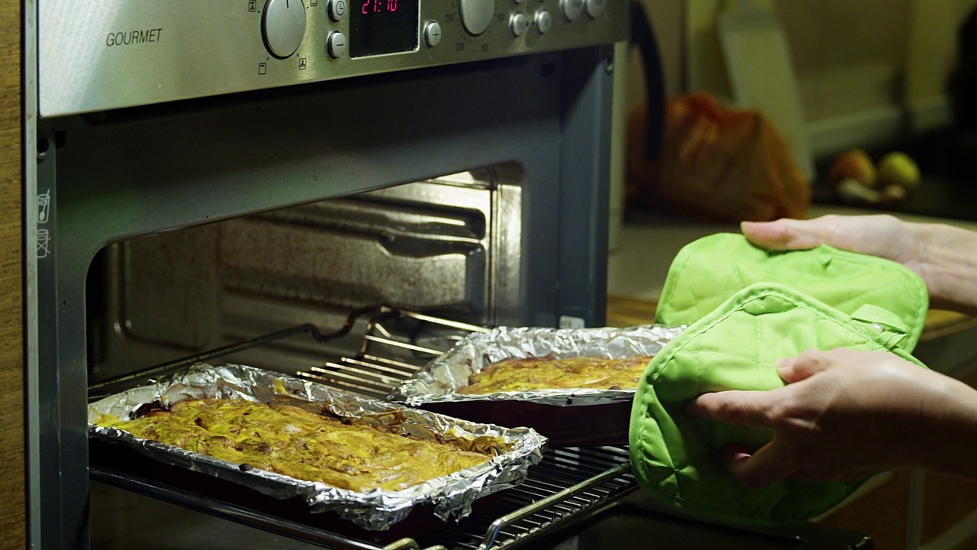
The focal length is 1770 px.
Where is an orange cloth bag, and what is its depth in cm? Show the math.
Pixel: (715, 164)
Opposite edges: (627, 145), (809, 188)
Size in pixels = √((809 − 627)² + (188 − 145)²) = 187 px
Physical size ≈ 21.7 cm
Depth = focal length × physical size ÷ size in pixels = 1770 × 21.7 ÷ 187 = 205.4 cm
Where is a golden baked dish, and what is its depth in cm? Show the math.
Pixel: (302, 443)
Opposite edges: (97, 423), (487, 461)
Size in pixels = √((487 − 97)² + (461 − 423)²) = 392 px
Physical size ≈ 24.5 cm
Depth = focal length × physical size ÷ size in pixels = 1770 × 24.5 ÷ 392 = 110.6 cm
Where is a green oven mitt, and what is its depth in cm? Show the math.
Pixel: (740, 365)
Opposite edges: (662, 500), (920, 289)
Size in pixels = √((920 − 662)² + (500 − 289)²) = 333 px
Physical size ≈ 20.1 cm
Depth = focal length × physical size ÷ size in pixels = 1770 × 20.1 ÷ 333 = 106.8 cm
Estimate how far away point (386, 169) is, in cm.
116.6
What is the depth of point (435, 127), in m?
1.207
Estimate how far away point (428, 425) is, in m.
1.133
